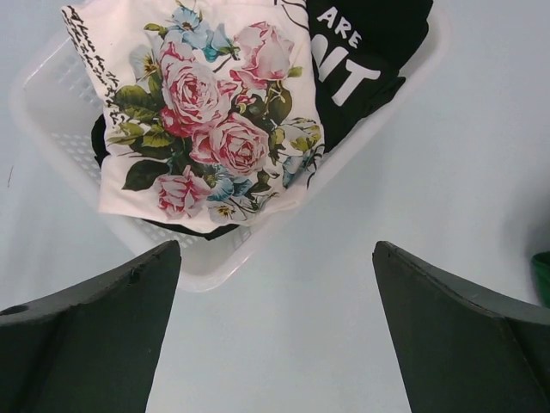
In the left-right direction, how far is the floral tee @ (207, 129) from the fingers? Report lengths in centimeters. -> left by 6.1
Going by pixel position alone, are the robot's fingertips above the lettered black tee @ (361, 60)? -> no
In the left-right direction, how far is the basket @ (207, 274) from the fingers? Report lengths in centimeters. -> left by 6.2
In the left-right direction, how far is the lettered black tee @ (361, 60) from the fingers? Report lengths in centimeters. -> right by 7.8
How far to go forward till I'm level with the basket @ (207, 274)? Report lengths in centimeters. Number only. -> 6.2
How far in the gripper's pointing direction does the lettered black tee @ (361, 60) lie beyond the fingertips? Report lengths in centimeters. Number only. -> 22.1
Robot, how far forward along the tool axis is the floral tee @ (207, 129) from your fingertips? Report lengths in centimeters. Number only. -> 15.9
